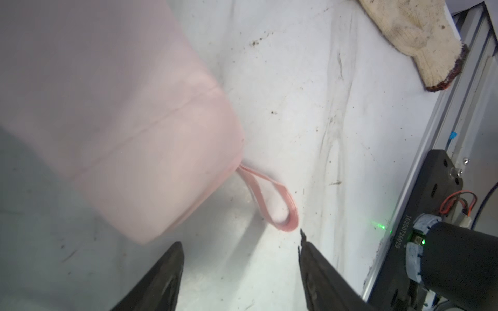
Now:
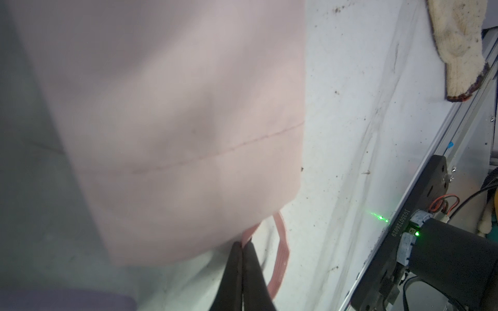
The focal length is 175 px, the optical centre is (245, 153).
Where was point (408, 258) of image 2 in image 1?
[419, 273]
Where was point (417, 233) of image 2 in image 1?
[423, 242]
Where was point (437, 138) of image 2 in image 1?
[430, 131]
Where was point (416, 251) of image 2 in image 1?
[426, 263]
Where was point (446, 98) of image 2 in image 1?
[425, 89]
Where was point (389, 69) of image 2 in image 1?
[334, 78]
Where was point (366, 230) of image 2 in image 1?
[355, 244]
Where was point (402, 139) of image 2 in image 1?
[376, 140]
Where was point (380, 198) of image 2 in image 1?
[365, 206]
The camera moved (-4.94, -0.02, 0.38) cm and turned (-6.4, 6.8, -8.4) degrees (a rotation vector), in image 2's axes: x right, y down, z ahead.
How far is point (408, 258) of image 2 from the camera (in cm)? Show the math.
In image 1: (419, 273)
Lens distortion: small, but non-square pixels can throw off triangulation
Depth by eye ≈ 18.8 cm
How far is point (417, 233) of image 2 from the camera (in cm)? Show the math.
In image 1: (423, 242)
Lens distortion: small, but non-square pixels can throw off triangulation
Depth by eye ≈ 18.7 cm
